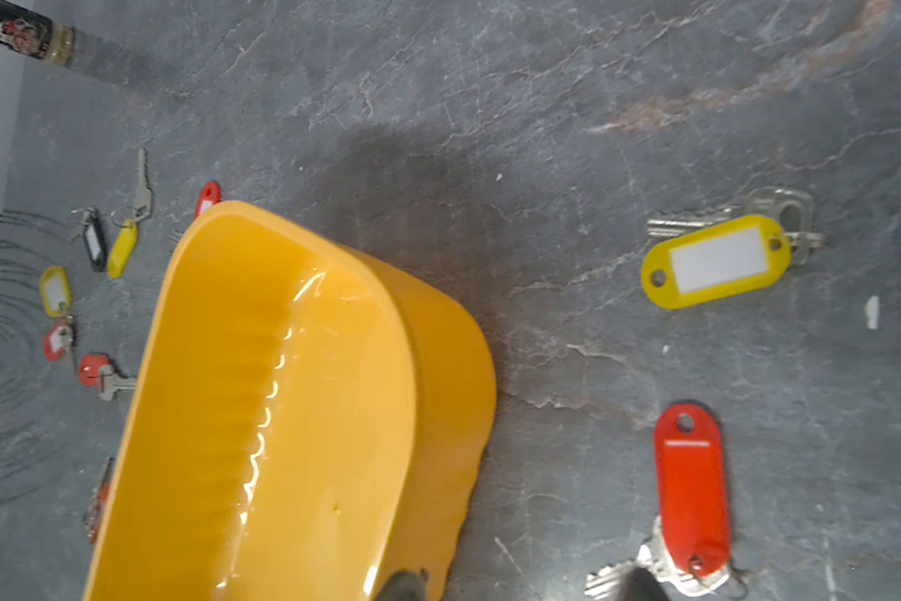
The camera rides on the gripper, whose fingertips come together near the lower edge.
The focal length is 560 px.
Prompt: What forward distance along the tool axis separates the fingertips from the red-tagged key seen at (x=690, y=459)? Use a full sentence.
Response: The forward distance from the fingertips along the approach axis to the red-tagged key seen at (x=690, y=459) is 77 mm.

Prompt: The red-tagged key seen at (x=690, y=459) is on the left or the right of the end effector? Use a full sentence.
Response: To bring the tool in line with the red-tagged key seen at (x=690, y=459), nudge it right.

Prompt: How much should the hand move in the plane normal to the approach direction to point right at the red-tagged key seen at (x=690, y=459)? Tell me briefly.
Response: It's 54 mm to the right and 49 mm down.

